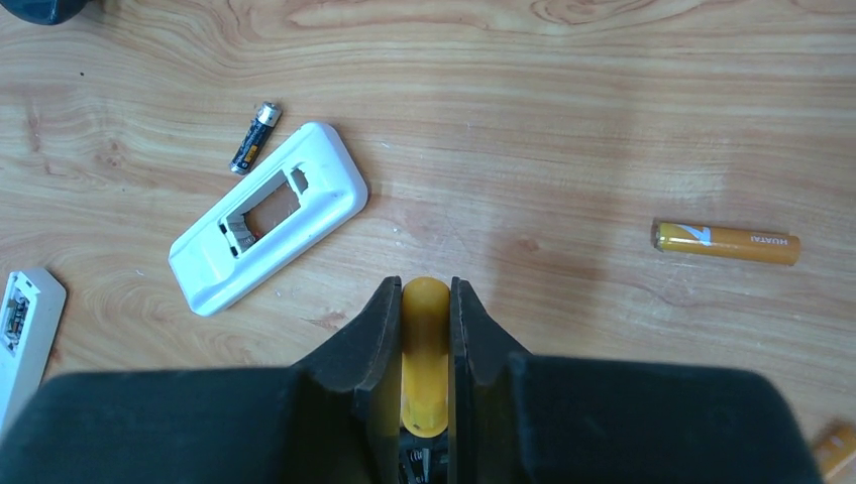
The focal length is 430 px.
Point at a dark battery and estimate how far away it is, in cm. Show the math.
Location: (269, 113)
Opposite edges: (237, 174), (273, 104)
Size in pixels = √((273 - 237)² + (174 - 104)²) = 79 px
Physical size ≈ 4.4 cm
Depth = focal length · physical size / size in pixels = 430 · 4.4 / 79 = 23.9 cm
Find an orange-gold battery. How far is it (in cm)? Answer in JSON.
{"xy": [697, 239], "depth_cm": 15.4}
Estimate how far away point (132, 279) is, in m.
0.29
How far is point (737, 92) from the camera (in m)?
0.15
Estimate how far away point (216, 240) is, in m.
0.23
